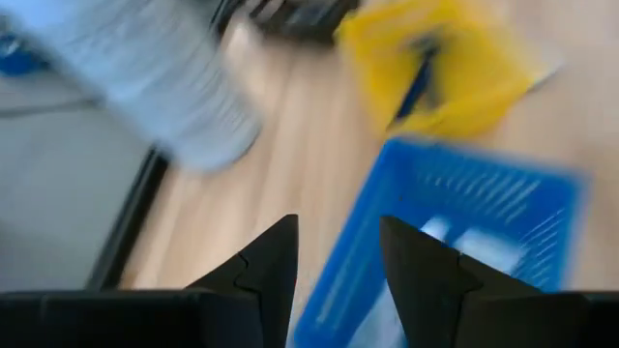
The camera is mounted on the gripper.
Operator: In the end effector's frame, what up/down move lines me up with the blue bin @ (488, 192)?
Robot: down by 26 mm
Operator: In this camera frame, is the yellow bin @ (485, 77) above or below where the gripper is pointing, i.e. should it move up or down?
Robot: up
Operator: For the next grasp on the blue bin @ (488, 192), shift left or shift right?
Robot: right
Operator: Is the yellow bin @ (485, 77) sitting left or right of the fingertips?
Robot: right
